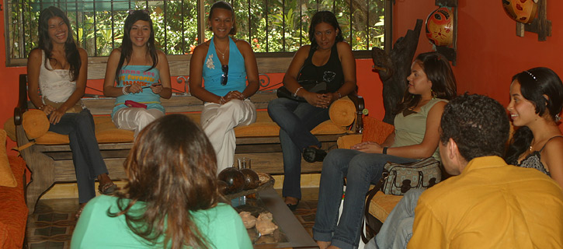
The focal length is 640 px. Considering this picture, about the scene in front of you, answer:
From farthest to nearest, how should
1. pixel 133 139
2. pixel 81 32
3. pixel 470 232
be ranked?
pixel 81 32 > pixel 133 139 > pixel 470 232

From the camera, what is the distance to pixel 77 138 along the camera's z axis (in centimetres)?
430

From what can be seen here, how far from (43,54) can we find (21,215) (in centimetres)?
184

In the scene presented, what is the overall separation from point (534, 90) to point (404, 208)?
2.55 feet

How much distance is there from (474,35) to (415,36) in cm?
44

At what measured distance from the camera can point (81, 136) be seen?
14.0ft

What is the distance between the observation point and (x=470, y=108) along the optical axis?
6.09ft

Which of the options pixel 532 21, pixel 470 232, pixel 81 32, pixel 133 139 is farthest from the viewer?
pixel 81 32

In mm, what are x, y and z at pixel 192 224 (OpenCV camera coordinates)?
(-206, 230, 1468)

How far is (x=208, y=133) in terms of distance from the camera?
4352mm

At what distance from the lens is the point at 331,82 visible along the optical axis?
179 inches

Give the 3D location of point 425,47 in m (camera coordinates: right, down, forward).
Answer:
(1.15, -0.62, 5.10)

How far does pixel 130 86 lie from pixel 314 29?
135 centimetres

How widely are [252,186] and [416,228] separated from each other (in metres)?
1.56

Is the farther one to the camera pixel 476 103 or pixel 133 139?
pixel 133 139

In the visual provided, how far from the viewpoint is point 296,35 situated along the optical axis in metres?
5.46

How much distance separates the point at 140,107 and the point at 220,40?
78 centimetres

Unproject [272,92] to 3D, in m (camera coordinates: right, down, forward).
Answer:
(-0.08, -0.26, 5.13)

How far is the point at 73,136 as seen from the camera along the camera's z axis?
4.30m

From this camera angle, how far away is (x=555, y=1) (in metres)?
3.19

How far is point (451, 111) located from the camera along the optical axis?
1.91 metres

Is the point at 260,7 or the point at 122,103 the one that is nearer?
the point at 122,103

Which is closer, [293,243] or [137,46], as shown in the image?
[293,243]
